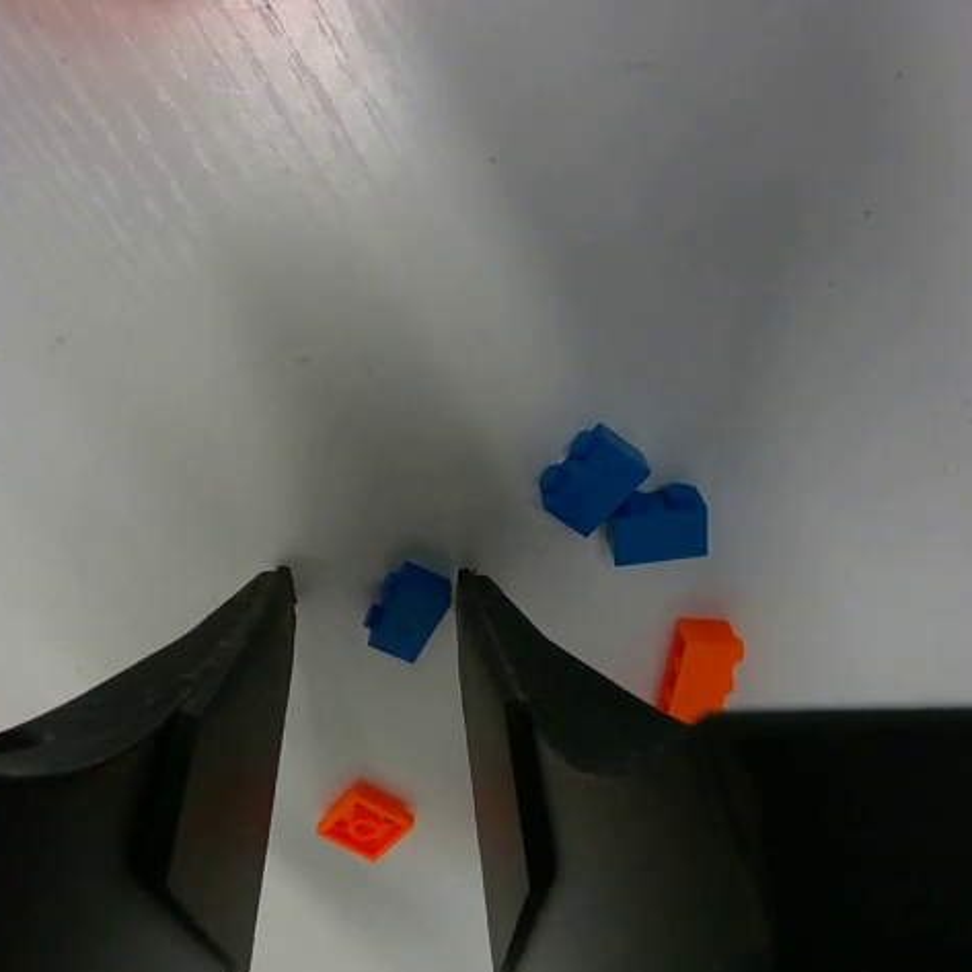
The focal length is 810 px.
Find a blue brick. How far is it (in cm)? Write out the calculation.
Location: (407, 611)
Endpoints: (386, 652), (429, 570)
Size in pixels = sqrt((429 - 386)^2 + (652 - 570)^2) = 93 px
Real size: about 1.8 cm
Depth = focal length * real size / size in pixels = 810 * 1.8 / 93 = 15.7 cm
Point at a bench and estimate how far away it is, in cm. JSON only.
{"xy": [52, 309], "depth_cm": 12.9}
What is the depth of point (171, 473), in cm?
14.2
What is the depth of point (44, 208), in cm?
12.2
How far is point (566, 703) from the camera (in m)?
0.085
